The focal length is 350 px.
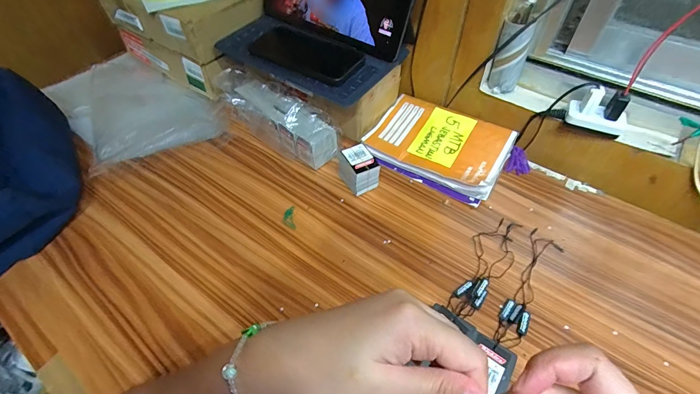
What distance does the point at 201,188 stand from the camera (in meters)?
0.523

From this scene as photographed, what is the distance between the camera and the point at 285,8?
1.928ft

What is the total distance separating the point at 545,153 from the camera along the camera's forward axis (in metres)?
0.544

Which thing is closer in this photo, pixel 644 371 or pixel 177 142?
pixel 644 371

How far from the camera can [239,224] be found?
0.488 meters

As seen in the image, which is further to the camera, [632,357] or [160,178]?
[160,178]

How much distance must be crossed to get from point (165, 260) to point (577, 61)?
641mm

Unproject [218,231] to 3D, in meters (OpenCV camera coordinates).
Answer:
(-0.180, 0.047, 0.484)

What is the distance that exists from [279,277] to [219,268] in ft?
0.258

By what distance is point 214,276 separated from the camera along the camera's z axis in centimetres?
44.5

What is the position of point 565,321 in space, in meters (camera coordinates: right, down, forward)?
(0.242, 0.140, 0.397)

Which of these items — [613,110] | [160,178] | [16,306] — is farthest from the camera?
[160,178]

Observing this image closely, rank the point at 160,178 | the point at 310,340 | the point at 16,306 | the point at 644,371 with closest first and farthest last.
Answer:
the point at 310,340 < the point at 644,371 < the point at 16,306 < the point at 160,178

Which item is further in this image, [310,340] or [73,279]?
[73,279]

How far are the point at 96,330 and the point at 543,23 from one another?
2.257ft

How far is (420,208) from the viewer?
1.644 ft

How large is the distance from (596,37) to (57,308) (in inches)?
30.09

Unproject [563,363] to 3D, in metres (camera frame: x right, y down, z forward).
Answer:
(0.099, 0.077, 0.163)

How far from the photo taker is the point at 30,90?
555mm

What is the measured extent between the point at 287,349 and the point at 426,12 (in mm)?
500

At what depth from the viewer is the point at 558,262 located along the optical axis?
44.2cm

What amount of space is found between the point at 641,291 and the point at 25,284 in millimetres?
734

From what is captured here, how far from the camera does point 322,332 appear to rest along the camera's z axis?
0.184 m
